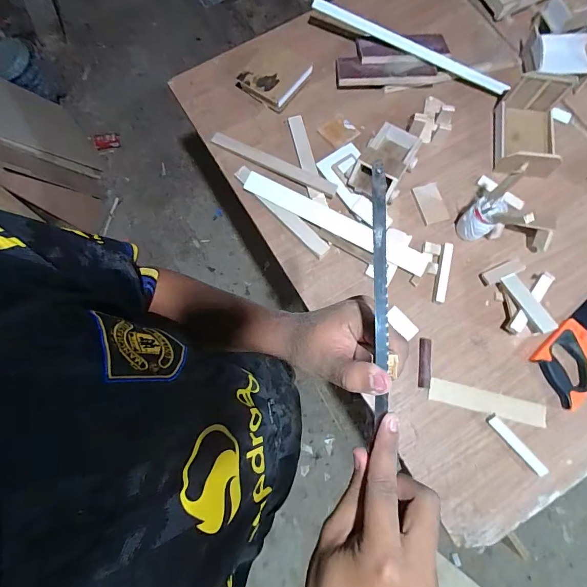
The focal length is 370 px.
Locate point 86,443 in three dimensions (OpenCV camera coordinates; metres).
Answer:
(-0.116, 0.084, 0.207)

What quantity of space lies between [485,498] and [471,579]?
34.54 inches

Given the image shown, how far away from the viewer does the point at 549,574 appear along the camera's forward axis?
127.2cm

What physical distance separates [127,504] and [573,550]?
5.757 feet

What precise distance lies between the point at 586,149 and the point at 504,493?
78.1 centimetres

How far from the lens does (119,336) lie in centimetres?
25.2

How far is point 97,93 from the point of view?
5.440 ft

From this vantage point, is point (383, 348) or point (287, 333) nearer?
point (383, 348)

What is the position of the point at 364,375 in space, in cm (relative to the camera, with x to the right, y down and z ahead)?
(4.9, 5.7, 25.3)

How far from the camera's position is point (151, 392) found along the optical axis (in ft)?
0.81

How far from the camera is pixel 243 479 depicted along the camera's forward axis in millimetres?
342

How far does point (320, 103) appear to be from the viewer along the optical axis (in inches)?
34.44

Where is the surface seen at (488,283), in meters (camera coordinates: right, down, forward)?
(0.409, -0.021, 0.771)

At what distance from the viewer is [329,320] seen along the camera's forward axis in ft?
0.97

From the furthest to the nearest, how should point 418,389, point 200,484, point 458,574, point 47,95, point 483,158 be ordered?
point 47,95, point 458,574, point 483,158, point 418,389, point 200,484

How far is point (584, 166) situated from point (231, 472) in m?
1.00

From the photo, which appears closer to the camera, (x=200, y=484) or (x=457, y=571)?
(x=200, y=484)

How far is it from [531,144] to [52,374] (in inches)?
38.86

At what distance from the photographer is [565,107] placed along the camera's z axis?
882 millimetres

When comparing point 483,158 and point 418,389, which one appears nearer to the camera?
point 418,389

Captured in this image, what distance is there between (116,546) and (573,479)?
81.1 centimetres

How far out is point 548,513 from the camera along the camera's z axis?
1.31 m

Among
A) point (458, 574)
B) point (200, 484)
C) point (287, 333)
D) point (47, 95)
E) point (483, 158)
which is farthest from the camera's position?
point (47, 95)
